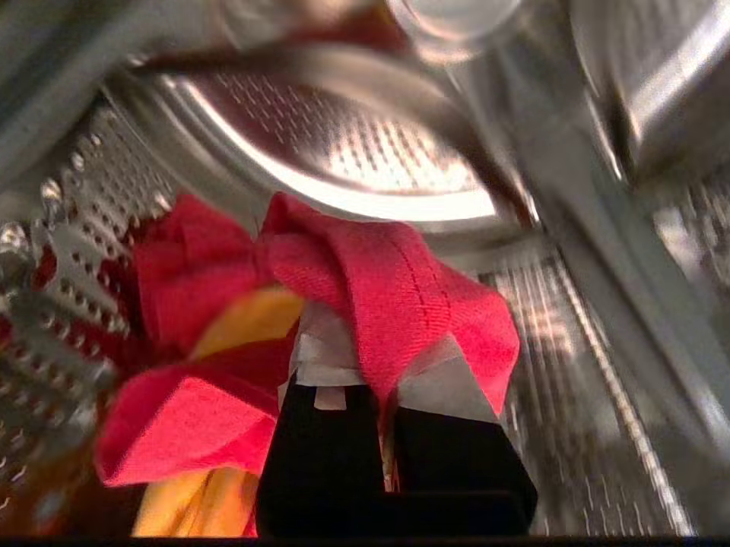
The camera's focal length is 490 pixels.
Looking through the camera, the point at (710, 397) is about 36.5 cm away.
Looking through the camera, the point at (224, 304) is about 32.8 cm away.
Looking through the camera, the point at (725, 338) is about 38.7 cm away.
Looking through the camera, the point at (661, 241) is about 45.0 cm away.
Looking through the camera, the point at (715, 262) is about 41.7 cm away.
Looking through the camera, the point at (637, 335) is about 40.8 cm away.
